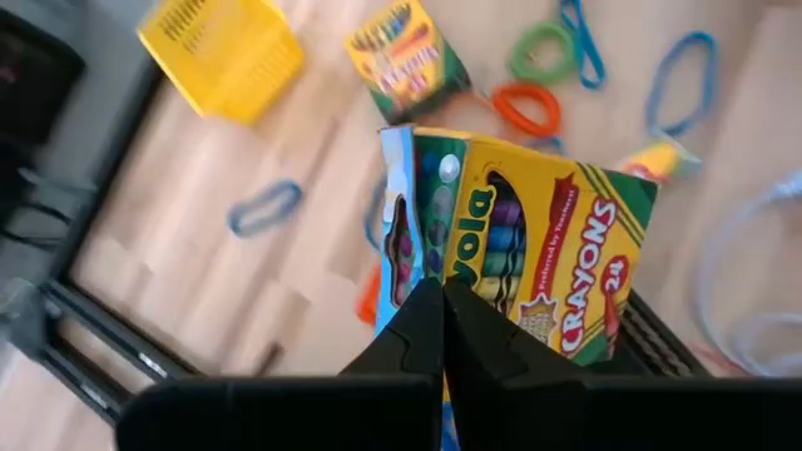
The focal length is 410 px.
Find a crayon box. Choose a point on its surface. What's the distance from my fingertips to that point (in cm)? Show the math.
Where the fingertips would meet: at (441, 300), depth ≈ 11.0 cm
Crayon box: at (410, 69), depth ≈ 32.0 cm
Ahead = object depth - fingertip depth = 32.0 - 11.0 = 21.0 cm
Right of the fingertips ≈ -0.5 cm
Down from the fingertips ≈ -14.5 cm
Distance = sqrt(ahead^2 + right^2 + down^2) = sqrt(21.0^2 + (-0.5)^2 + (-14.5)^2) = 25.5 cm
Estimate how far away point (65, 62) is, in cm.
191.9
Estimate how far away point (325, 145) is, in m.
0.365
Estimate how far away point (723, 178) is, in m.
0.255
